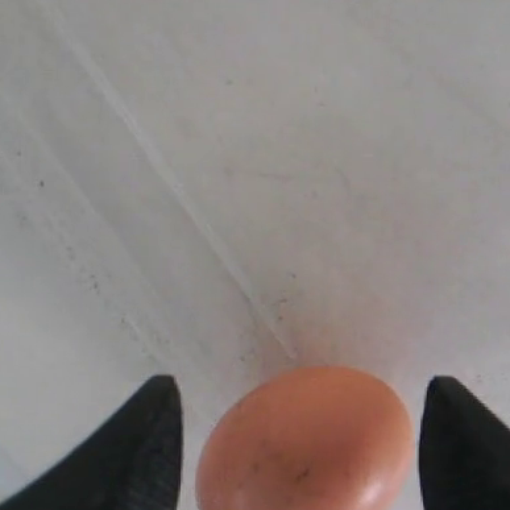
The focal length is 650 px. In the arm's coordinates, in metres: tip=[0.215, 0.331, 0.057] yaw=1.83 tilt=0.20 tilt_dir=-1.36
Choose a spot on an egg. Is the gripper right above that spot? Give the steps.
Egg: at (306, 461)
Spot straight below the gripper: (343, 307)
Error right in the picture ≈ -0.002 m
Error up in the picture ≈ -0.019 m
Picture right, in the arm's axes = (cos(yaw), sin(yaw)) = (cos(1.83), sin(1.83)) = (-0.256, 0.967)
Picture up, in the arm's axes = (-sin(yaw), cos(yaw)) = (-0.967, -0.256)
Move = error right × picture right + error up × picture up = -0.002 × (-0.256, 0.967) + (-0.019) × (-0.967, -0.256) = (0.019, 0.003) m
Target = tip + move = (0.215, 0.331) + (0.019, 0.003) = (0.234, 0.334) m
Distance to move = √(0.019² + 0.003²) = 0.019 m
Lined up (within 0.02 m)? 0.019 < 0.02, so yes
